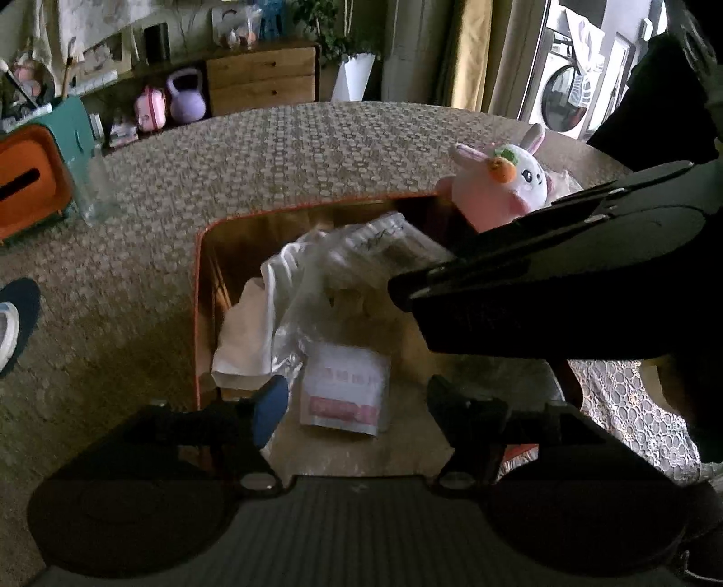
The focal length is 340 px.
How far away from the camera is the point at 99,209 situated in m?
0.291

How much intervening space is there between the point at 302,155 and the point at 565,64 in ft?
6.038

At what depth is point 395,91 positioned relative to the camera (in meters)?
1.520

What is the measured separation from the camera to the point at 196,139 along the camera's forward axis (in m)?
0.428

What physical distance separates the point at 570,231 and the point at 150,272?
0.297 meters

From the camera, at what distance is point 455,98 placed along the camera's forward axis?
1359 mm

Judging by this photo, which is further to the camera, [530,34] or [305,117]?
[530,34]

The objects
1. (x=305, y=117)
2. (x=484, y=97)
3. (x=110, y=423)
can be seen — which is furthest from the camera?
(x=484, y=97)

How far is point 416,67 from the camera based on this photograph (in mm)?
1368

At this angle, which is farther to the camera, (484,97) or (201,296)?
(484,97)

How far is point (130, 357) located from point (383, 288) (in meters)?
0.184

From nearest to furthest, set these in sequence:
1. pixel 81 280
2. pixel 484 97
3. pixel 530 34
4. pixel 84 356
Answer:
pixel 84 356, pixel 81 280, pixel 530 34, pixel 484 97

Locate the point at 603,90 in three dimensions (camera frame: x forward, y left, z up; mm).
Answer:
(1448, -1605, 1388)

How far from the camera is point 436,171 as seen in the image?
1.281ft

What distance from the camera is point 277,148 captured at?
405mm

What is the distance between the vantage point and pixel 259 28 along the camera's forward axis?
117.5cm

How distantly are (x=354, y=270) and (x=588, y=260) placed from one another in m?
0.137

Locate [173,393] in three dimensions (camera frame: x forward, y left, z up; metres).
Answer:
(0.189, 0.119, -0.059)

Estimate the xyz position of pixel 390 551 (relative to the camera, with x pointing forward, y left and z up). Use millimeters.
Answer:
(41, -5, -38)

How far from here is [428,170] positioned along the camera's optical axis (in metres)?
0.389

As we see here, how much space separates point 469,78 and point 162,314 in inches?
64.98

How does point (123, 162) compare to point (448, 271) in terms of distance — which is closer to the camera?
point (448, 271)

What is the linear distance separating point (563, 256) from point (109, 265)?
0.342 m
